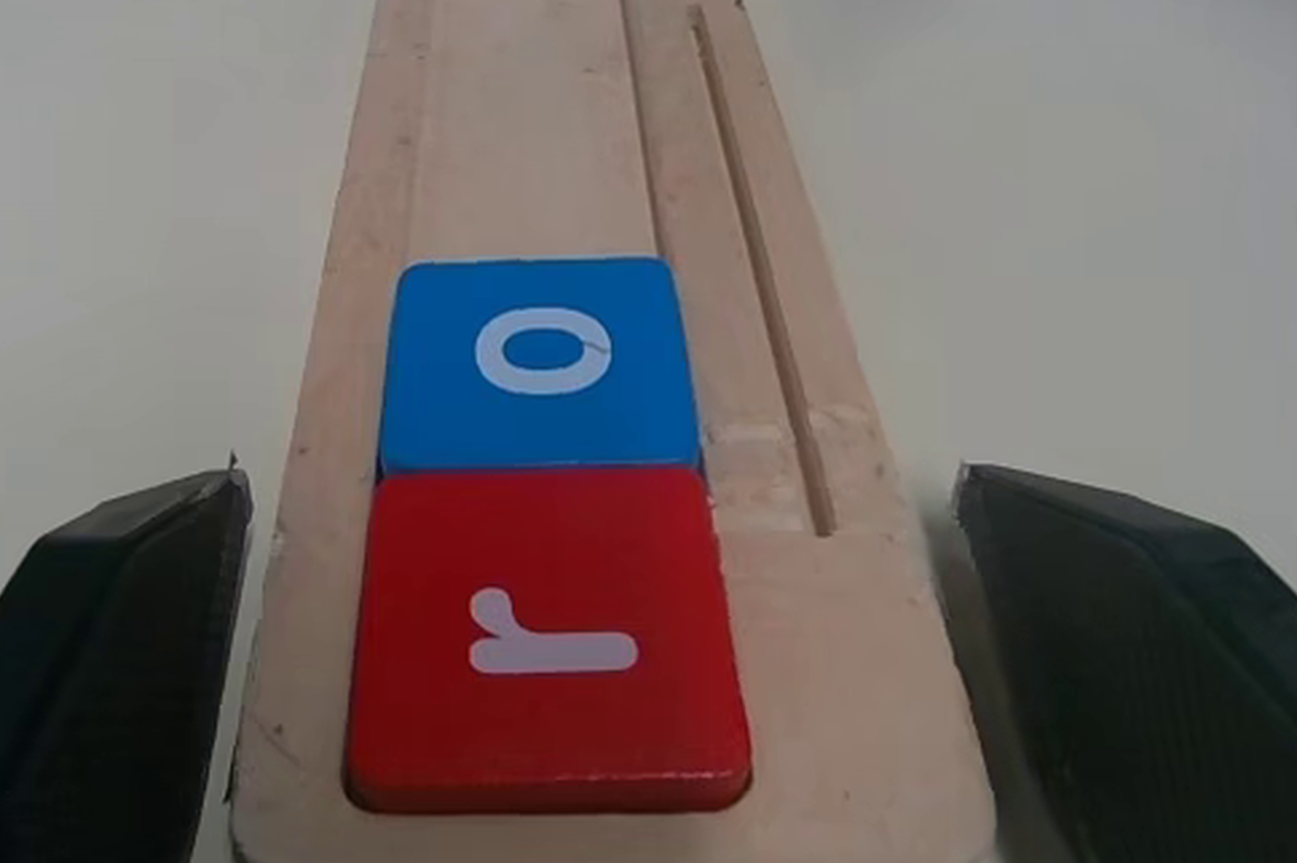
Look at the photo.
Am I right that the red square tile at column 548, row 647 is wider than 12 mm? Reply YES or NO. YES
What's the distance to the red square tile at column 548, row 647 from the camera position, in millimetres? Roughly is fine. The red square tile at column 548, row 647 sits about 87 mm away.
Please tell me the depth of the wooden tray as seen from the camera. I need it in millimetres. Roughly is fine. Somewhere near 161 mm.
